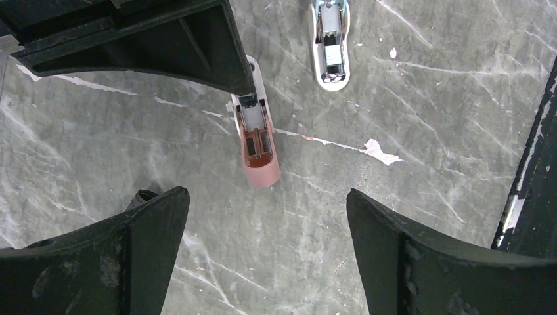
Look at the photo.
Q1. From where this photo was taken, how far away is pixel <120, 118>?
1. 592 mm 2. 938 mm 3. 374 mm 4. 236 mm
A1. 4.

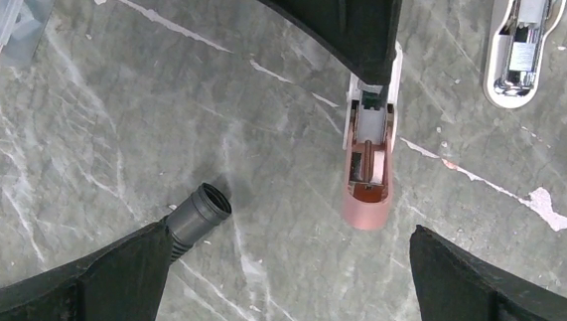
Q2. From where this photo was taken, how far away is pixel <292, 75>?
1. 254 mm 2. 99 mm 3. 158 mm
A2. 1.

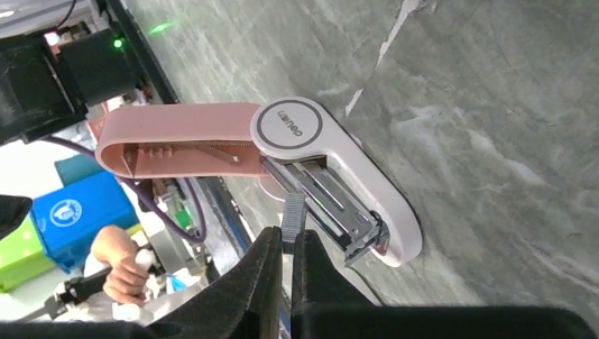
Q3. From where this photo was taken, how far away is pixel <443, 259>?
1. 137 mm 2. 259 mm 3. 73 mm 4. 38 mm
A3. 1.

